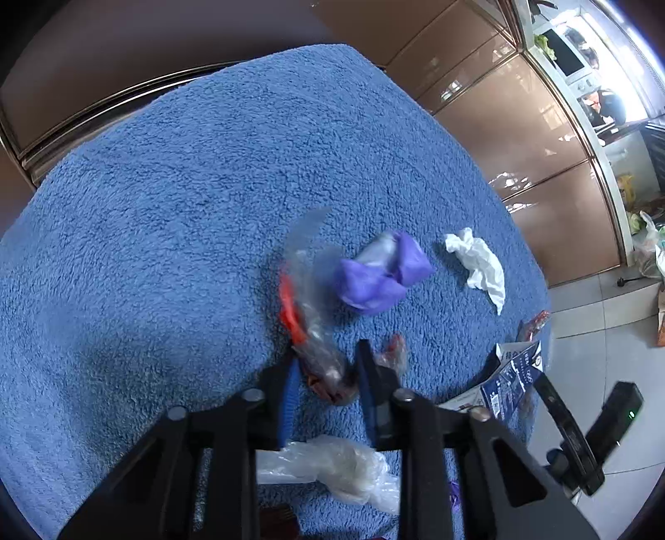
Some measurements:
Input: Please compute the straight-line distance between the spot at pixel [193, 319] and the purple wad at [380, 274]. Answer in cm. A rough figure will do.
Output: 9 centimeters
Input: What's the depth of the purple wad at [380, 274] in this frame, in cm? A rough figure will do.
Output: 12 centimeters
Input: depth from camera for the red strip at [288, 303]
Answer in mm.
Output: 119 millimeters
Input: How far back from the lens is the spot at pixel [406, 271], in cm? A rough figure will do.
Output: 13 centimeters
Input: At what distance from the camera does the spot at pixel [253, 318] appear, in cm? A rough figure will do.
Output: 12 centimeters
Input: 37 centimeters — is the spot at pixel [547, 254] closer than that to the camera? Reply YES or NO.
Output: NO
